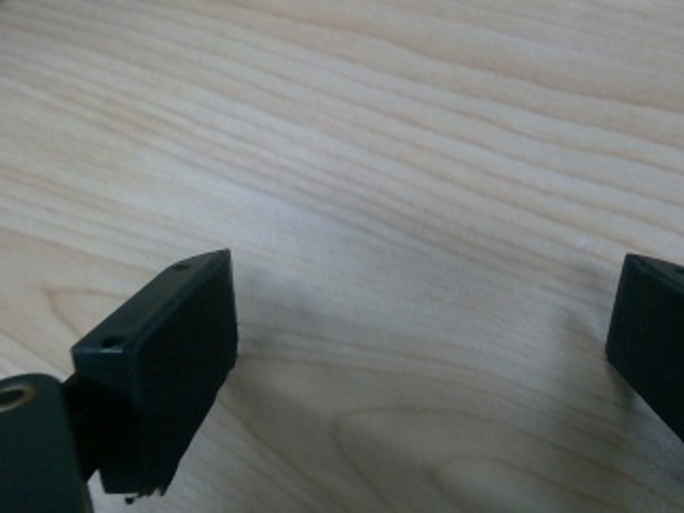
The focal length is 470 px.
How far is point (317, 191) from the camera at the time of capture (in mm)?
125

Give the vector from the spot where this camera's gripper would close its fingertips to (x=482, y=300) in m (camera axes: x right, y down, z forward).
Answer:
(0.016, 0.004, -0.005)

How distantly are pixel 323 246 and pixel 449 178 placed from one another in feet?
0.127

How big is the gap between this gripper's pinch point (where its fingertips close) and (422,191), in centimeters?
2.6

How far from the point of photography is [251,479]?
95mm

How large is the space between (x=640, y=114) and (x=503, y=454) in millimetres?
103

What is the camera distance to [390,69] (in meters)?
0.143

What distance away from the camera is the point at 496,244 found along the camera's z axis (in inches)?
4.44

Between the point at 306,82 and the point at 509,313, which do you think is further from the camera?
the point at 306,82

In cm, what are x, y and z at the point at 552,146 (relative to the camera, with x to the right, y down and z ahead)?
(5.9, -3.1, 12.5)

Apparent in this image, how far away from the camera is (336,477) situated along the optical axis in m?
0.093

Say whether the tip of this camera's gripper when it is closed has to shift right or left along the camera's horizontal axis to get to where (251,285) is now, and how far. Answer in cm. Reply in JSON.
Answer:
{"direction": "left", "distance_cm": 3.9}

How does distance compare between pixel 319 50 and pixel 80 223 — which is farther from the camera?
pixel 319 50

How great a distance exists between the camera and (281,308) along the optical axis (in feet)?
0.364

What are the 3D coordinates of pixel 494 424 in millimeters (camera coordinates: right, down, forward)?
(32, 35, 95)

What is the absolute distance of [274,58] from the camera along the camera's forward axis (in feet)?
0.492

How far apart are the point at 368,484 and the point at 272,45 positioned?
132 mm

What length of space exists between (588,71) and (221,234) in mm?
119

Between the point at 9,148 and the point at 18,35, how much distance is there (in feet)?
0.170

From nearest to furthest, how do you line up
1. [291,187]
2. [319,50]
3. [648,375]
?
[648,375]
[291,187]
[319,50]

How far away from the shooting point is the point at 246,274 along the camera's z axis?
11.6cm

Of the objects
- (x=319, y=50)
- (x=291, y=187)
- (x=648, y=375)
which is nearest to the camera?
(x=648, y=375)

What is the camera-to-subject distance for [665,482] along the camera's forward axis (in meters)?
0.087

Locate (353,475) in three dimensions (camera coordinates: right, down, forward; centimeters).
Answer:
(0.2, 4.4, 9.3)

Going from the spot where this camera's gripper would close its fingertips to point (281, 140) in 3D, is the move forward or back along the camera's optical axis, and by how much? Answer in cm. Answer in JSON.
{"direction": "forward", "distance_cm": 2.3}

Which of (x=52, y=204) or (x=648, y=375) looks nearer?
(x=648, y=375)

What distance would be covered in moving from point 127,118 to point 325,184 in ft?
0.218
